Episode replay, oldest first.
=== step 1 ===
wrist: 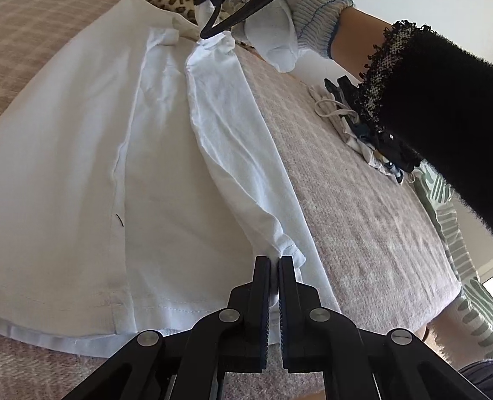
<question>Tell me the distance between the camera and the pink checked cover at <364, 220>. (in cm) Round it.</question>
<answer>30</answer>
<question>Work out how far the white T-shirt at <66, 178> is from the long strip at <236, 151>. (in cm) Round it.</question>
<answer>14</answer>
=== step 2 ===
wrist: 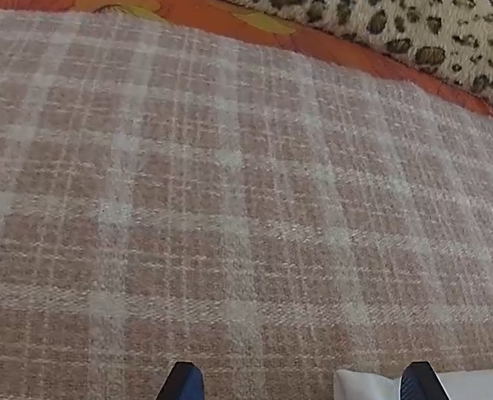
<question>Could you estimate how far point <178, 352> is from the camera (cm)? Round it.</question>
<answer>15</answer>
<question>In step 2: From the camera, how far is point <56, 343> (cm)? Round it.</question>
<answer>14</answer>
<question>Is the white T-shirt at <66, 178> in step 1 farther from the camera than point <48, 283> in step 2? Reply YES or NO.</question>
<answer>NO.</answer>
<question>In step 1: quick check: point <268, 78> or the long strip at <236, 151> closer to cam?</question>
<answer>long strip at <236, 151></answer>
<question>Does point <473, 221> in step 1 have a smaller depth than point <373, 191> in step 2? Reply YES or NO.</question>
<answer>NO.</answer>
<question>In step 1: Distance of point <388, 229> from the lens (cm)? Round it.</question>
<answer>34</answer>
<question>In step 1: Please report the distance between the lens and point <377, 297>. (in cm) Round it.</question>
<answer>22</answer>
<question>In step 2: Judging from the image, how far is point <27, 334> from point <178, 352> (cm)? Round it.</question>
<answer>5</answer>
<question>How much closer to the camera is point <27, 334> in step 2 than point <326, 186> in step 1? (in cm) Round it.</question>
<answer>16</answer>
